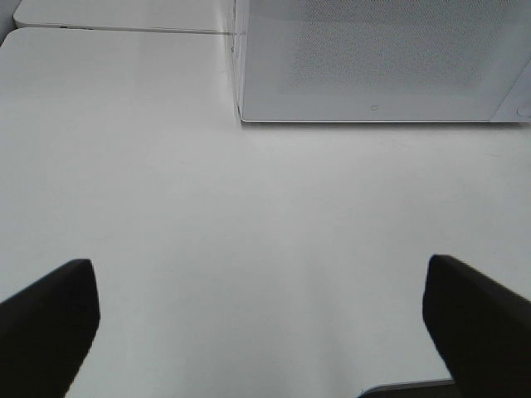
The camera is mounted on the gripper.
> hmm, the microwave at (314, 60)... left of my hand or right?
Right.
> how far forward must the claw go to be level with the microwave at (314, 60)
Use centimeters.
37.9 centimeters.
